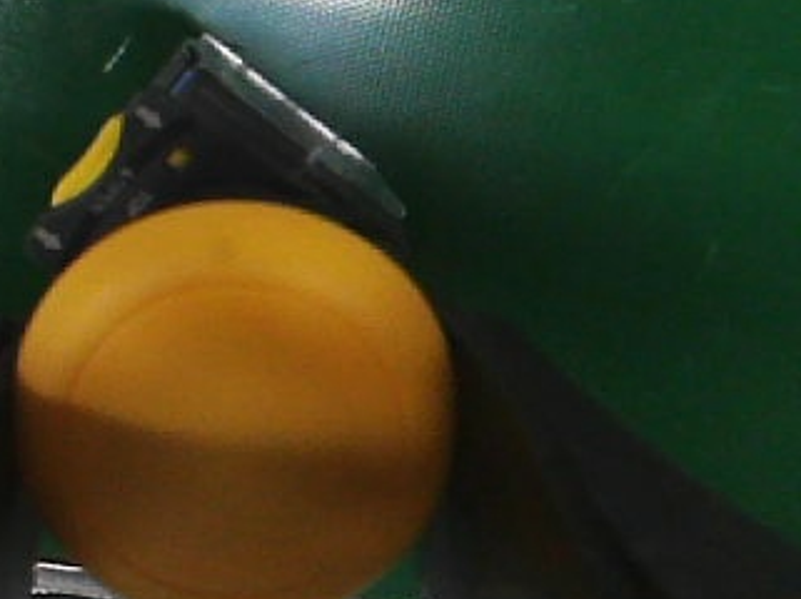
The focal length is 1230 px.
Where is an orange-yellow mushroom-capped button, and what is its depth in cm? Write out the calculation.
Location: (235, 395)
Edges: (18, 415), (450, 415)
Span in the image = 450 − 18 = 432 px
Real span ≈ 3.6 cm
Distance = focal length × real span / span in the image = 1230 × 3.6 / 432 = 10.2 cm
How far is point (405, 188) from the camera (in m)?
0.197
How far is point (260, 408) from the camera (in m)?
0.101
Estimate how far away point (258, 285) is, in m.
0.101
